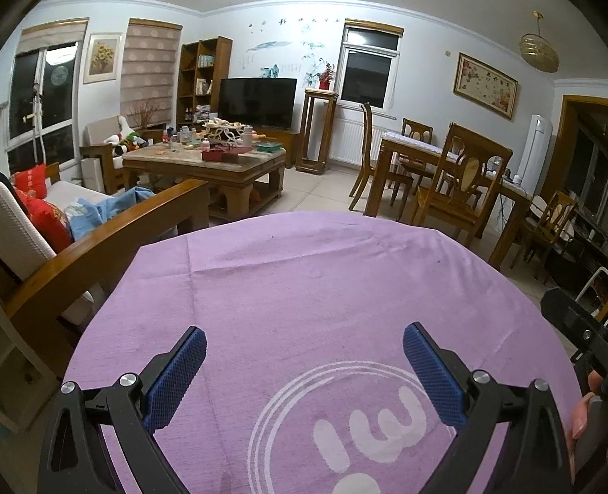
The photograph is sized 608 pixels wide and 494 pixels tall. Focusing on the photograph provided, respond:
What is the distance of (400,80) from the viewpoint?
8.795ft

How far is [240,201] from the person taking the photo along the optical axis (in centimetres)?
162.4

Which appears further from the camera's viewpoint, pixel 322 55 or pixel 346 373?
pixel 322 55

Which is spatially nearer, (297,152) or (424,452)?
(424,452)

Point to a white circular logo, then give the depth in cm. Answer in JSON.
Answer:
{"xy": [355, 431], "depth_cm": 13.3}

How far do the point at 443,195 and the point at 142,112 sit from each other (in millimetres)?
3925

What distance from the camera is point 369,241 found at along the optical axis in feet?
1.125

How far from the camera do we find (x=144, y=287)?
0.203 meters

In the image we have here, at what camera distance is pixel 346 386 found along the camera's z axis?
0.166 m

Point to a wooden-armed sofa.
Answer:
(90, 248)

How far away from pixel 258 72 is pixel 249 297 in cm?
408.9

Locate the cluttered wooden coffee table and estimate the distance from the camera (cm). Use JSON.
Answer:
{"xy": [206, 160], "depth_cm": 158.2}

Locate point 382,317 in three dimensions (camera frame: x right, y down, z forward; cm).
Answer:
(7.9, 7.0, 23.1)

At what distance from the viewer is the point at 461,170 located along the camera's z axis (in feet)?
4.141

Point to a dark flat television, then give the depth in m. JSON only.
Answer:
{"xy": [257, 102], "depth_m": 3.054}

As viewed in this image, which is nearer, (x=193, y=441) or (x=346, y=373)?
(x=193, y=441)

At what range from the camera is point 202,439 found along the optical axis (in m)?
0.110

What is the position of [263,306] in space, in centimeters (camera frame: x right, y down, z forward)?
(-3.7, 5.4, 21.8)

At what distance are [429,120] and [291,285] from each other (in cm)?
360.5

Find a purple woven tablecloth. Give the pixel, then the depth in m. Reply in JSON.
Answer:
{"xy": [310, 280], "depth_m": 0.261}

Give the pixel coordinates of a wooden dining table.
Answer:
(439, 152)

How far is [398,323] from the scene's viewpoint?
0.746 ft

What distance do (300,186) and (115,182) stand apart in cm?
208.4
